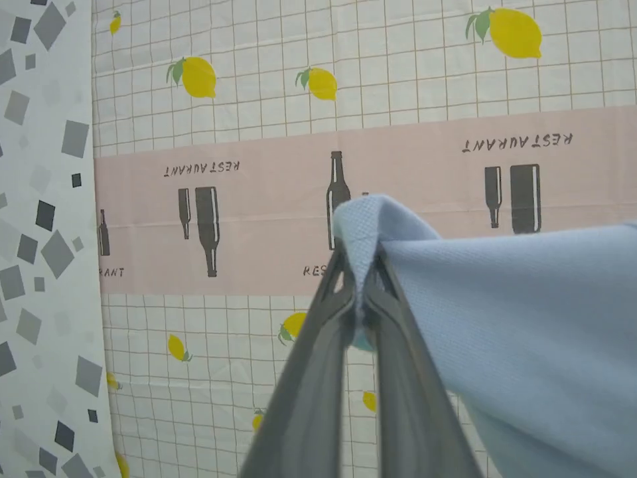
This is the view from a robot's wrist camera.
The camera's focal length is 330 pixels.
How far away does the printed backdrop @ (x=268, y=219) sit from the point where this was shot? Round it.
approximately 25 inches
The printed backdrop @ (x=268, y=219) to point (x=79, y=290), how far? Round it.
approximately 20 inches
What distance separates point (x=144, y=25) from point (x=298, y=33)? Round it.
approximately 14 inches
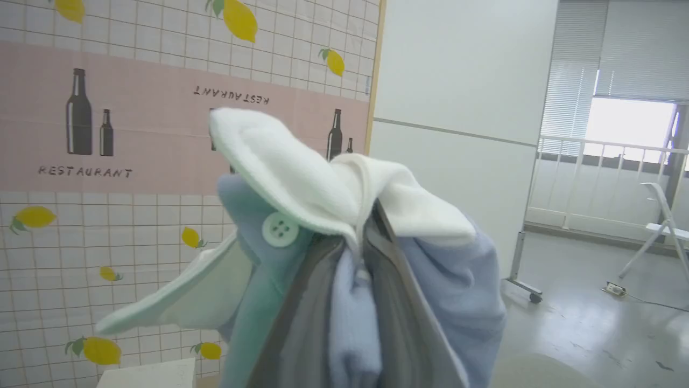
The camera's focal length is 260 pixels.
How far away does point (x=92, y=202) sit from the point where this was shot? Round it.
approximately 23 inches
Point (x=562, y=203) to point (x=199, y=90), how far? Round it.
approximately 136 inches
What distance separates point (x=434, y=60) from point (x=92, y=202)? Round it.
approximately 50 inches
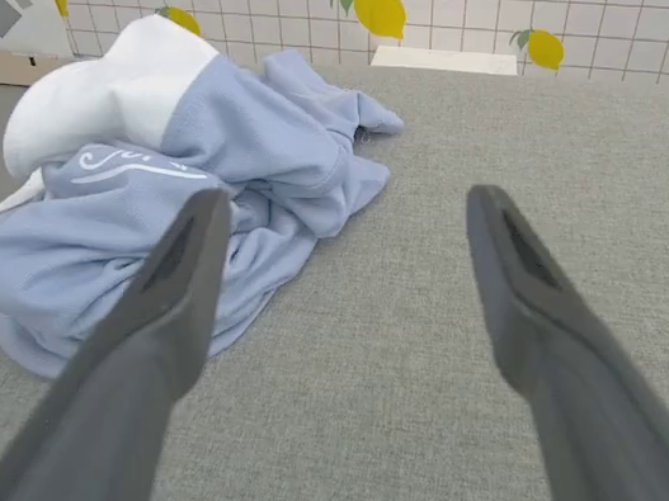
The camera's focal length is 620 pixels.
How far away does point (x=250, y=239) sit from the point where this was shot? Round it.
approximately 11 inches
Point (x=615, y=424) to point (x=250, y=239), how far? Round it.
approximately 9 inches
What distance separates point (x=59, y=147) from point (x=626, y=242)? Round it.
approximately 10 inches
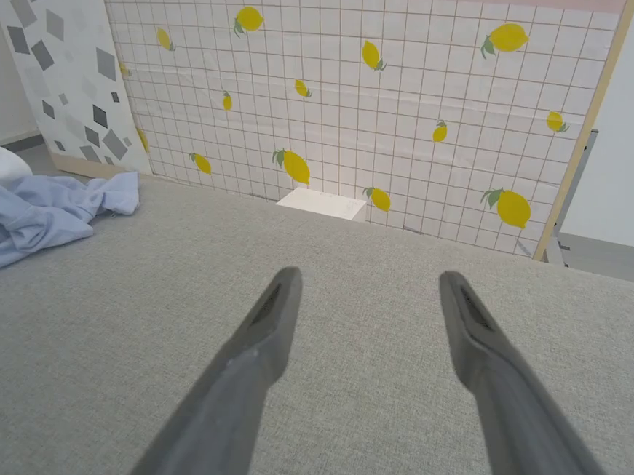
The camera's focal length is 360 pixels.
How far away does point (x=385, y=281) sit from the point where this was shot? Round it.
approximately 14 inches
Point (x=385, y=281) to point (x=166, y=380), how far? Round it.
approximately 8 inches
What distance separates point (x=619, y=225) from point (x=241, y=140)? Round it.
approximately 44 inches
